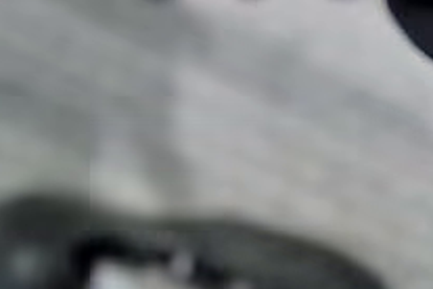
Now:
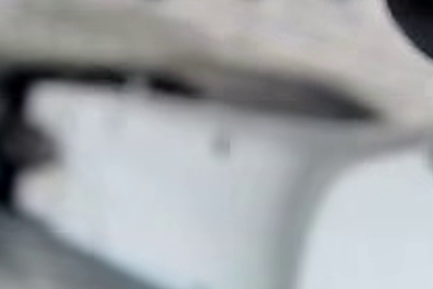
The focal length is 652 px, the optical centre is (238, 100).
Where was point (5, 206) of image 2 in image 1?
out of view
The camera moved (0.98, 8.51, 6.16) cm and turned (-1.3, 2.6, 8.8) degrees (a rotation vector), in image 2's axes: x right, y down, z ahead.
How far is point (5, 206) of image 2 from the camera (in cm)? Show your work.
In image 1: out of view, so can't triangulate
Estimated depth ≈ 23.8 cm
